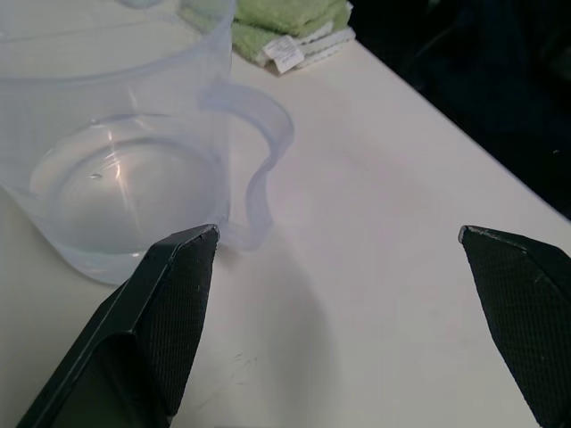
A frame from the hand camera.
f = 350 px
For my depth test, please say which of pixel x=286, y=411 and pixel x=144, y=408 is the farther object. Answer: pixel x=286, y=411
Which is closer: pixel x=225, y=259, pixel x=146, y=409? Answer: pixel x=146, y=409
What distance separates pixel x=225, y=259 from pixel x=144, y=408 in millimeters? Answer: 113 millimetres
which is deeper pixel x=241, y=24 or pixel x=557, y=286 Answer: pixel x=241, y=24
Find the depth of pixel x=544, y=358. (Unit: millimeters) Answer: 65 millimetres
